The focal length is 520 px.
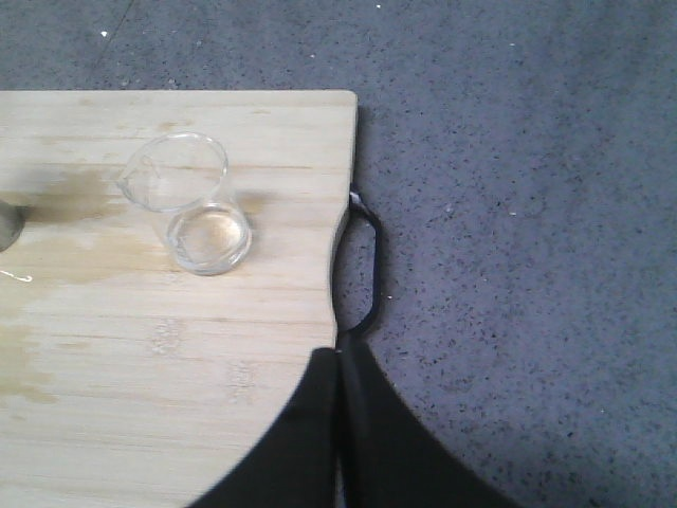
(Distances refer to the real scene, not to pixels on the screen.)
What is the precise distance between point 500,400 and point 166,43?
1.226ft

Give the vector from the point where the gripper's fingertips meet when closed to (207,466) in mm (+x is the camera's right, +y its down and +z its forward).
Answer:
(-58, 63, 105)

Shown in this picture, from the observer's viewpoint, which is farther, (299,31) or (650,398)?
(299,31)

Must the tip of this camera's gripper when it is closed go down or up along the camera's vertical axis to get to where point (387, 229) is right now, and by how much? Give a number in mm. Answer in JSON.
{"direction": "up", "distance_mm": 40}

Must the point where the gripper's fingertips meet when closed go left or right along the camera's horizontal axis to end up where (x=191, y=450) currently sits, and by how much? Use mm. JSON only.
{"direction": "left", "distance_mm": 66}

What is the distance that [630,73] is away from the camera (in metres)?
0.373

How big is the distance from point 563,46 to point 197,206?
300 mm

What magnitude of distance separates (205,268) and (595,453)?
0.204m

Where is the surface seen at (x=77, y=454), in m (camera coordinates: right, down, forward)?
(-0.116, 0.092, 0.228)

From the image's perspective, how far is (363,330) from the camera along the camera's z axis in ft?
0.865

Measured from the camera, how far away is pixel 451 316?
27.4cm

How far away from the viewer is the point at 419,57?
0.400m

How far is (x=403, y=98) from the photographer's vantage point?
1.229 ft

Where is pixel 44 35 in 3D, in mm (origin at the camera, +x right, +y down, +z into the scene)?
(-256, -178, 450)

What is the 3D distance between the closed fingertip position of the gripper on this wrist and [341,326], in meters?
0.157

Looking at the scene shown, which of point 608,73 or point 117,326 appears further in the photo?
point 608,73

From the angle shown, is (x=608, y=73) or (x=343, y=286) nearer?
(x=343, y=286)

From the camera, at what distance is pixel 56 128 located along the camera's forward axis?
0.353m

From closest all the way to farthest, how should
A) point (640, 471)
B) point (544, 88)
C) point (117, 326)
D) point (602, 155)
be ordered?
1. point (640, 471)
2. point (117, 326)
3. point (602, 155)
4. point (544, 88)

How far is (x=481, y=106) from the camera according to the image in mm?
364

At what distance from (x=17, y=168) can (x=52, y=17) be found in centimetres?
20.9

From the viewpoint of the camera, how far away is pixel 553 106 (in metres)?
0.359

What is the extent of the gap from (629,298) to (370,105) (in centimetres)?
20.8

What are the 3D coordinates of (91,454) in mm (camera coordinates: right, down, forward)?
(-109, 92, 228)

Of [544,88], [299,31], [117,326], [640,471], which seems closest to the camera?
[640,471]

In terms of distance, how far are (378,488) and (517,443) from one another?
0.196 metres

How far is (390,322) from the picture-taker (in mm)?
274
